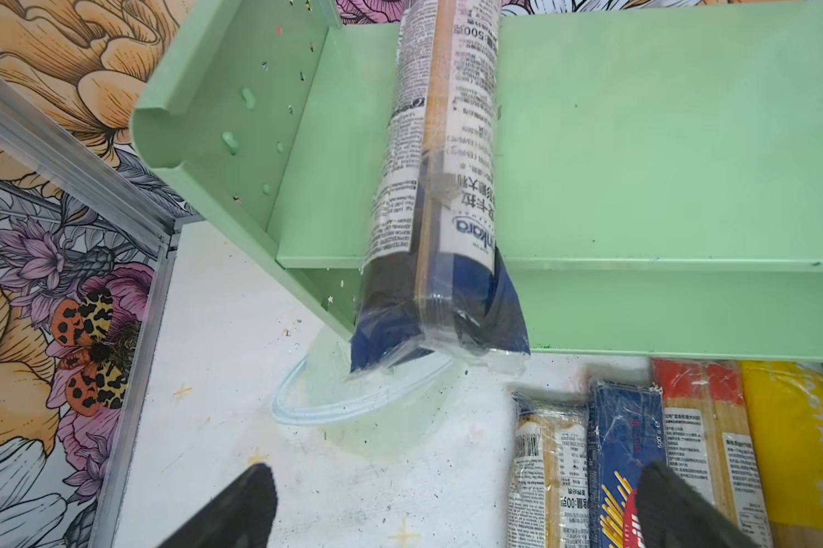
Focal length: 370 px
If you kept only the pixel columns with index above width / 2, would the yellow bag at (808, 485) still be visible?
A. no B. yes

B

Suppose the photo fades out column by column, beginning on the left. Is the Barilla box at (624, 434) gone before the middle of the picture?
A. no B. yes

A

